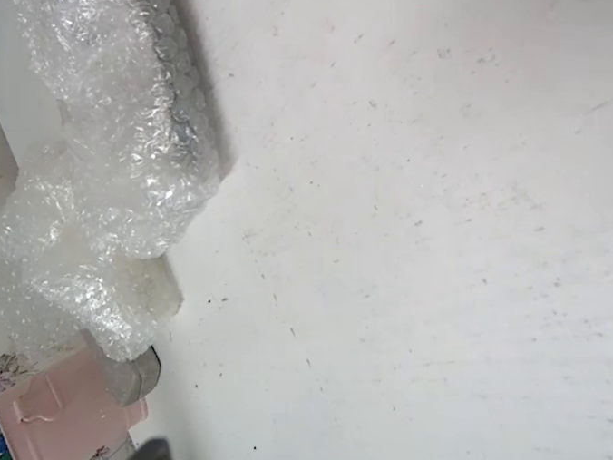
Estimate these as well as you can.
From where the picture was taken, the spot at (23, 284) is about 46 cm away.
The depth of the spot at (491, 190) is 17 cm.
Of the spot at (374, 282) and the spot at (111, 242), the one with the larger depth is the spot at (111, 242).
The distance from the camera to the spot at (409, 164) is 20 cm.
Measured from the camera, the spot at (173, 299) is 44 cm away.
